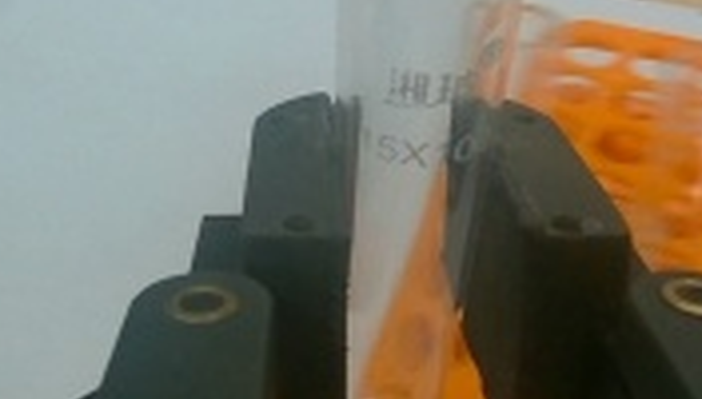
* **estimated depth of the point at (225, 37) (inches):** 16
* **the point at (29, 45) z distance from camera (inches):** 16
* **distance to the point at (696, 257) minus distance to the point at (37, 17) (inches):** -8
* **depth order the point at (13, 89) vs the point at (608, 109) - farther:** point at (13, 89)
